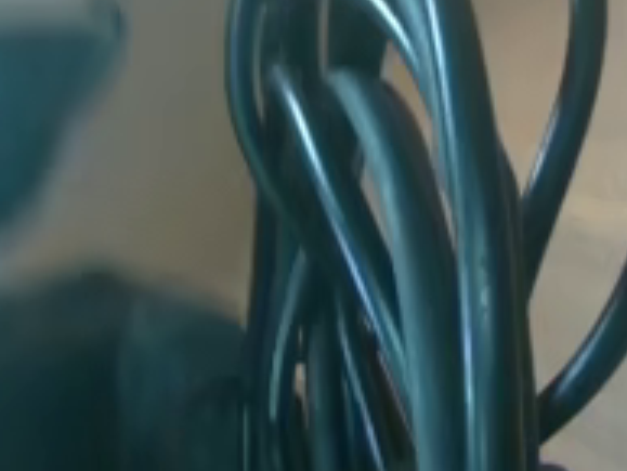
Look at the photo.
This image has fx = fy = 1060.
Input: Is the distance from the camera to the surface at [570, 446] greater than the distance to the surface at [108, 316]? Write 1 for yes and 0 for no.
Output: 1
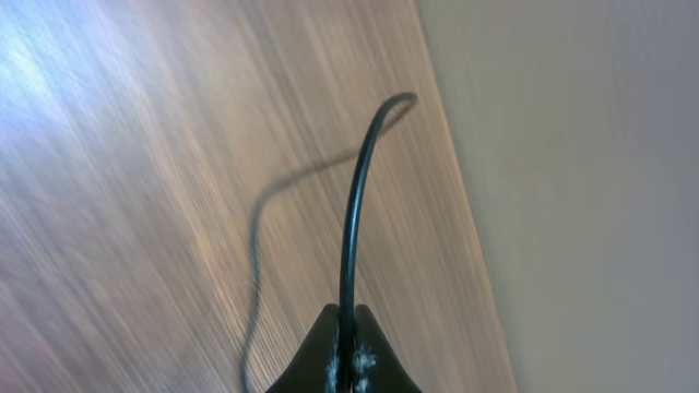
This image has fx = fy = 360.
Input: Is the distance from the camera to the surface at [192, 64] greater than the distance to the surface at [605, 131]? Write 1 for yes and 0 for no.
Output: 0
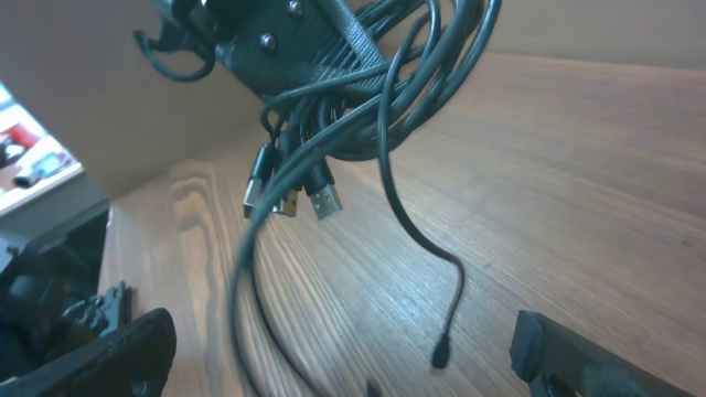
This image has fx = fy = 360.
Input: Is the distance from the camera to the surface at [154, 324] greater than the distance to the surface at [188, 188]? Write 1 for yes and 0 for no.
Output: 0
